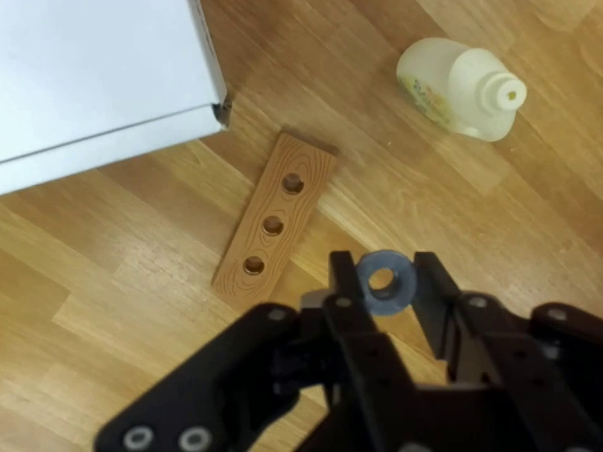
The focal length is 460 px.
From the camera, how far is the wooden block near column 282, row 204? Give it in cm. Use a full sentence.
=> From where the picture was taken, the wooden block near column 282, row 204 is about 29.6 centimetres away.
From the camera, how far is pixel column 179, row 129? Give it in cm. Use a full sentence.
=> From where the picture was taken, pixel column 179, row 129 is about 17.0 centimetres away.
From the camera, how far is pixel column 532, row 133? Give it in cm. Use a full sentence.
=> From where the picture was taken, pixel column 532, row 133 is about 30.7 centimetres away.
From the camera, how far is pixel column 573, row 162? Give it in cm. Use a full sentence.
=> From where the picture was taken, pixel column 573, row 162 is about 31.8 centimetres away.
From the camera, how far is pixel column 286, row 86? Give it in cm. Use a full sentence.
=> From where the picture was taken, pixel column 286, row 86 is about 27.9 centimetres away.
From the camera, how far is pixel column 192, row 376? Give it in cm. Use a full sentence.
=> From where the picture was taken, pixel column 192, row 376 is about 9.6 centimetres away.
